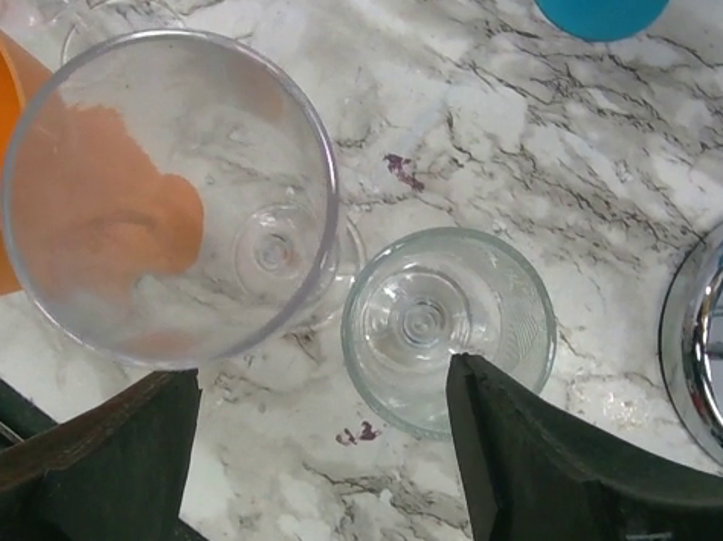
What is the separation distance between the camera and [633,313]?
302mm

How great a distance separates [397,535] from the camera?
0.971 ft

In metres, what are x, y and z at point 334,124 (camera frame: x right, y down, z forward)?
(-0.014, -0.074, 0.305)

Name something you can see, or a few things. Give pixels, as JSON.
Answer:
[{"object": "smaller ribbed clear glass", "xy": [449, 322]}, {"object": "tall clear wine glass", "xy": [171, 198]}]

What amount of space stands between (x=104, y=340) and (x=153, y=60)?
0.045m

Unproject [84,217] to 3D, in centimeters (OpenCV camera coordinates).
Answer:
(-4.7, -0.9, 10.1)

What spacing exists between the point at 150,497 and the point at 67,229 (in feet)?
0.169

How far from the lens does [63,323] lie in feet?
0.279

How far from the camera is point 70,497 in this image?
7.9 centimetres

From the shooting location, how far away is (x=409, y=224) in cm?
30.3

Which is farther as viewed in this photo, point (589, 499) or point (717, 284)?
point (717, 284)

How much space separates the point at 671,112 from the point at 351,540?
27.1 centimetres

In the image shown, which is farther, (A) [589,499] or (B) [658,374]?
(B) [658,374]

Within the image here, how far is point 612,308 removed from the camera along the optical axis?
30.2cm

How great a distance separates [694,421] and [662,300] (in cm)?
6.2

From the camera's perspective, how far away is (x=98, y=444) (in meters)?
0.089

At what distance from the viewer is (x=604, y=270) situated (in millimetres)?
303

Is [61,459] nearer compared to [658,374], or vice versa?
[61,459]
